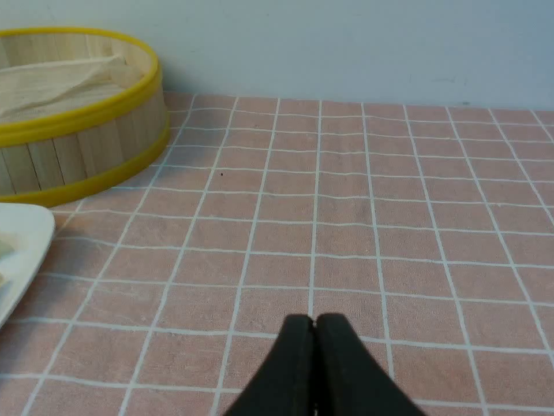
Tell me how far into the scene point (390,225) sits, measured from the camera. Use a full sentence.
Seen from the camera, point (390,225) lies at a depth of 383 mm.
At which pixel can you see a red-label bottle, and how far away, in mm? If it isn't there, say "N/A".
N/A
